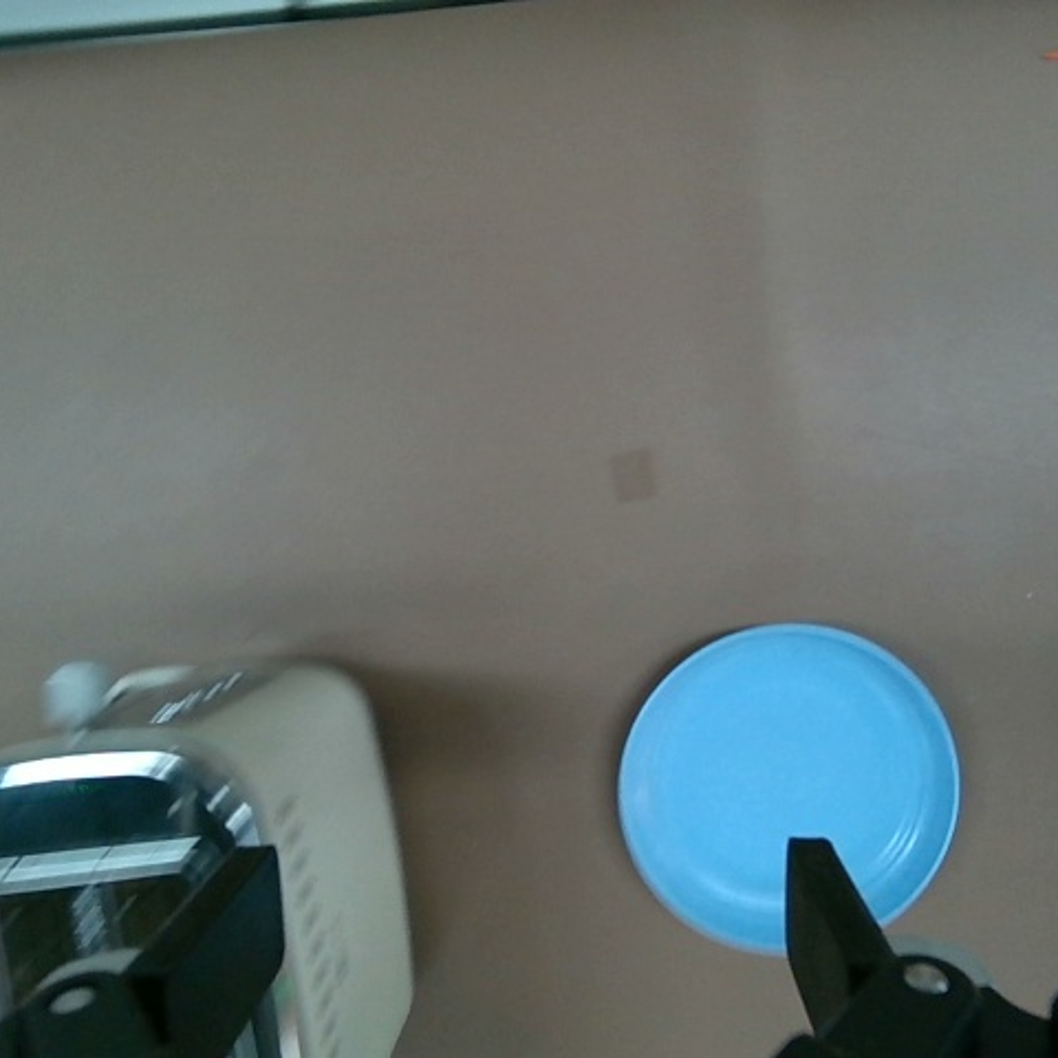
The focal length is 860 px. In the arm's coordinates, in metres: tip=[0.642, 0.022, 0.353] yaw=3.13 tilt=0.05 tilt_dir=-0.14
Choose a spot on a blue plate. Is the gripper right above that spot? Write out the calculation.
Blue plate: at (790, 728)
Going straight down, the gripper lands at: (607, 592)
Gap right in the picture: about 0.108 m
Gap up in the picture: about -0.084 m
Picture right, in the arm's axes = (cos(yaw), sin(yaw)) = (cos(3.13), sin(3.13)) = (-1.000, 0.012)
Picture up, in the arm's axes = (-sin(yaw), cos(yaw)) = (-0.012, -1.000)
Move = gap right * picture right + gap up * picture up = 0.108 * (-1.000, 0.012) + (-0.084) * (-0.012, -1.000) = (-0.107, 0.085) m
New position = tip + move = (0.642, 0.022) + (-0.107, 0.085) = (0.535, 0.107) m
Length of the move = sqrt((-0.107)^2 + 0.085^2) = 0.137 m
Lined up (within 0.02 m)? 0.137 >= 0.02, so no
